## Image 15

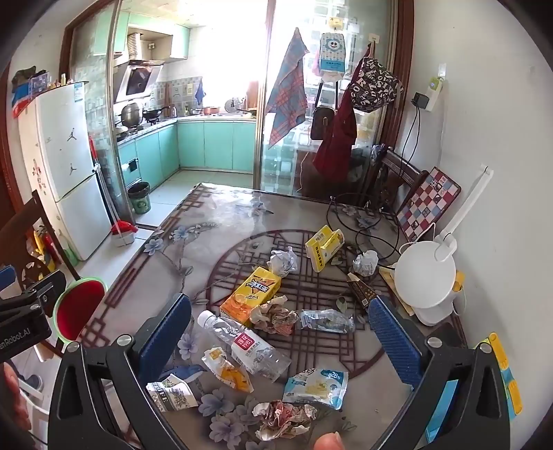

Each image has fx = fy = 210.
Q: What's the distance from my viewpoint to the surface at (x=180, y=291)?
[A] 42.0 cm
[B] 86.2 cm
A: A
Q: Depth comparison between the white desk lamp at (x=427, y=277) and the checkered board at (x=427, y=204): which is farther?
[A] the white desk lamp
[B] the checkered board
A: B
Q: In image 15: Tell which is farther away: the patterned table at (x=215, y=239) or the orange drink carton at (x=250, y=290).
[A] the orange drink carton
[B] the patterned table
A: B
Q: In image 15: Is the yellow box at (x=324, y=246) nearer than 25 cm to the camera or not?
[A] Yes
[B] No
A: B
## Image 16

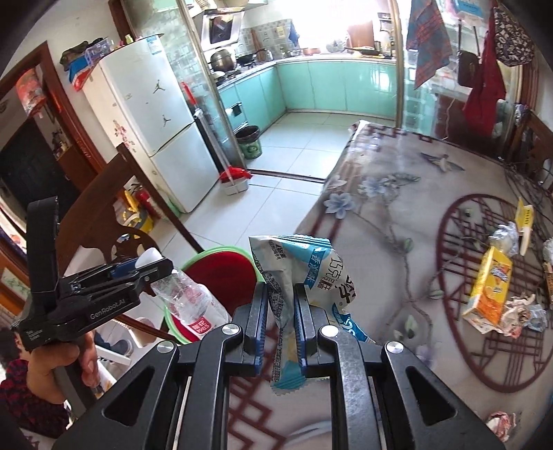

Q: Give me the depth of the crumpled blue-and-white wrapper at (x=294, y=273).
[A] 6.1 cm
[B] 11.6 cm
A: B
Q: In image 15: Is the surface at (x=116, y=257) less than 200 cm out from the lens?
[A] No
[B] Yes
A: B
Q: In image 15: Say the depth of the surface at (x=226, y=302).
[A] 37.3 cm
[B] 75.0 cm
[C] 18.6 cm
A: A
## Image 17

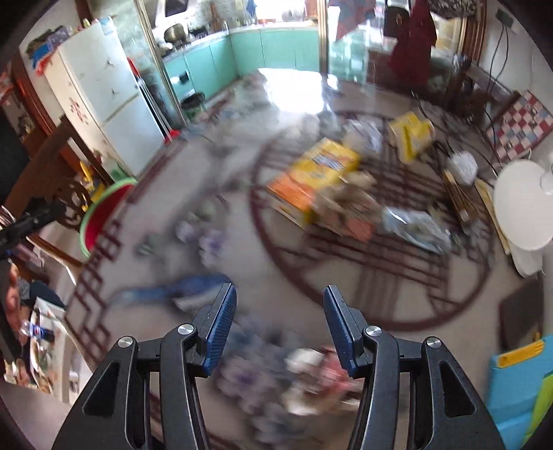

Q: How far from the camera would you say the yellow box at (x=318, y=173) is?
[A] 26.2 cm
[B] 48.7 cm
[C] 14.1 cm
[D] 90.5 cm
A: A
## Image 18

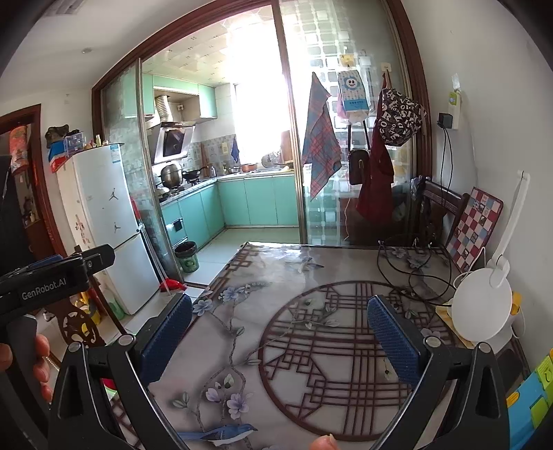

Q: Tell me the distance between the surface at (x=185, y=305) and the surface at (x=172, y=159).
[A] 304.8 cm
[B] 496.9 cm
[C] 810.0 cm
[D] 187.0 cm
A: A
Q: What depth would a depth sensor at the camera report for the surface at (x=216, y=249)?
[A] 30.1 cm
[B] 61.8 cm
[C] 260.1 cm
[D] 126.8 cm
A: C
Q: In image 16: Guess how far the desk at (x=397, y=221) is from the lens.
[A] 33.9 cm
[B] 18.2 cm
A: A
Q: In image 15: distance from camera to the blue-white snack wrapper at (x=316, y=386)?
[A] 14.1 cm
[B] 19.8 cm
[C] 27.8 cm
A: C
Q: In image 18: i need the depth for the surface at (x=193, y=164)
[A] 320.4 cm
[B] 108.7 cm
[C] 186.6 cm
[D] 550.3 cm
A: A
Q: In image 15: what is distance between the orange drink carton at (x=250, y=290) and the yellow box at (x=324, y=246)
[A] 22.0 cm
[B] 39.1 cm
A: A
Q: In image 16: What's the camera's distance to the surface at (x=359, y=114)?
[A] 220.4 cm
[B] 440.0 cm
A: A
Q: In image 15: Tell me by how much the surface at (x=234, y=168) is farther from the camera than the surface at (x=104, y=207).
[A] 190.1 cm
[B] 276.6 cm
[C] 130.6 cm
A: C
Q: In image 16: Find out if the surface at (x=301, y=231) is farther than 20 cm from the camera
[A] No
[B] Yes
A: B
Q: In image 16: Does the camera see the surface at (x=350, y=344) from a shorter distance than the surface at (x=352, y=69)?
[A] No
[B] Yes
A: B
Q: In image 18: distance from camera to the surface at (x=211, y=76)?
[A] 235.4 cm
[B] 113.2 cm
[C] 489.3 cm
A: A
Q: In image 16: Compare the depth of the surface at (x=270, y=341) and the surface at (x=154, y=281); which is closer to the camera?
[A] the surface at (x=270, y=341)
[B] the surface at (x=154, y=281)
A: B
